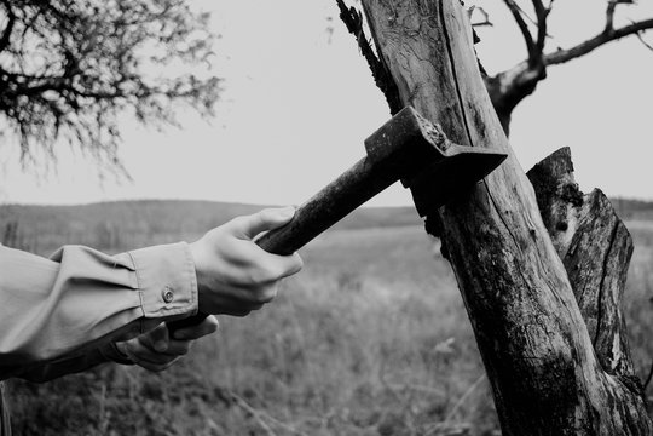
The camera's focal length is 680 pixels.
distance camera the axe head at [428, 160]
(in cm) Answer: 82.5cm
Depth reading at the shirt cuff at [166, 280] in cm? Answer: 81.4cm
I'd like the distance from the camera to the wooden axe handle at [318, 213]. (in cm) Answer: 87.9cm
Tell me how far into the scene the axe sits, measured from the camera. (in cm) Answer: 83.9cm
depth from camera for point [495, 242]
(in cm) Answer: 87.3cm
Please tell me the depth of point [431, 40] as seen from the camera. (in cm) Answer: 89.6cm
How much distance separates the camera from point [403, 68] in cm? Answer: 91.2cm
